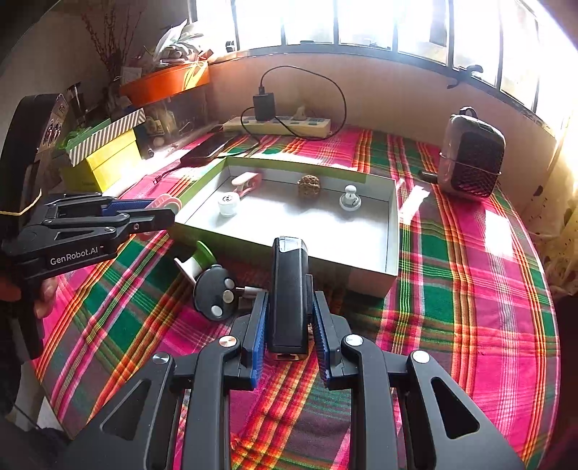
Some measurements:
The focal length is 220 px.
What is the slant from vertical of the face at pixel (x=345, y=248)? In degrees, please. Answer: 90 deg
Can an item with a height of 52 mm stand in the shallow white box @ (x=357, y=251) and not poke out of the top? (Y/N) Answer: N
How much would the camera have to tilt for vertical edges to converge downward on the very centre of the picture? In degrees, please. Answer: 45 deg
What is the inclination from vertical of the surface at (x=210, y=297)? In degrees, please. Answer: 42 deg
